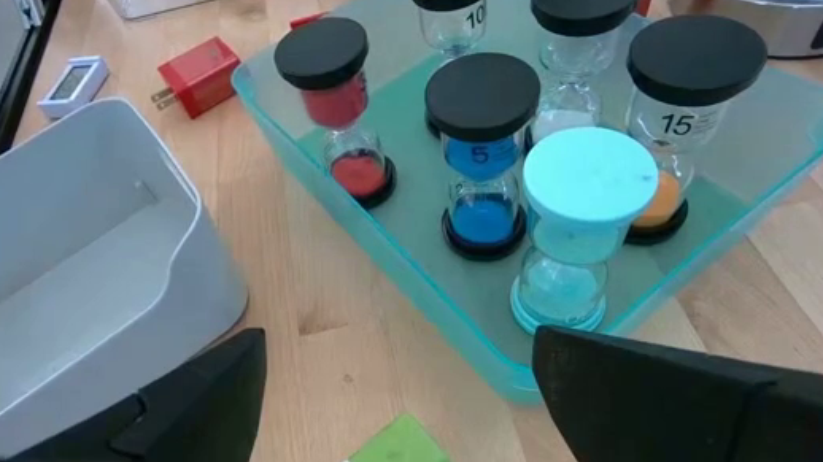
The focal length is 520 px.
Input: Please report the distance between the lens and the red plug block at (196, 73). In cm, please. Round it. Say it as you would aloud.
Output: Thirty-nine centimetres.
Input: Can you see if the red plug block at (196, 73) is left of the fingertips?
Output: Yes.
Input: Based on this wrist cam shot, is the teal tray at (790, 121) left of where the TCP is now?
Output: No.
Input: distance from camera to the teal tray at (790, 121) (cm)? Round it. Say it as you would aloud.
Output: Twenty-three centimetres.
